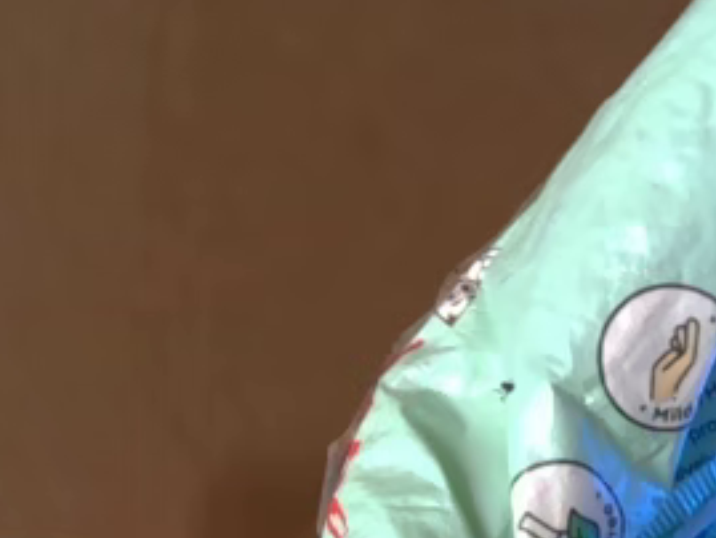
1. Camera distance of the point at (291, 129)? A rough figure will do. Don't use digits.
twenty centimetres
2. Camera distance of the point at (661, 475)? A rough figure will do. Don't use digits.
eight centimetres
3. Camera distance of the point at (509, 99)? A rough figure will do. Don't use digits.
nineteen centimetres
4. Camera distance of the point at (190, 502)? A rough figure will do. Don't use digits.
forty-five centimetres
5. Camera distance of the point at (312, 91)? A rough figure will do. Don't use digits.
nineteen centimetres
